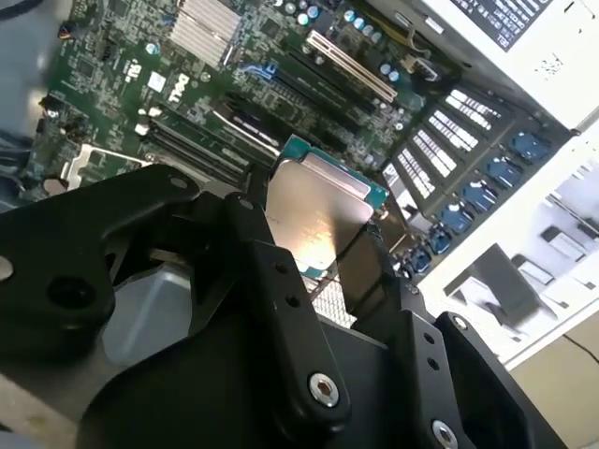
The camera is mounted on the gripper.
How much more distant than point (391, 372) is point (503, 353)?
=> Point (503, 353) is farther by 457 millimeters.
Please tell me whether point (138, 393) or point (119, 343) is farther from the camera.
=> Point (119, 343), it's more distant.
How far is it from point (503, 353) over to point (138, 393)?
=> ~606 millimeters
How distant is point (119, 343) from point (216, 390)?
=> My estimate is 311 millimeters.
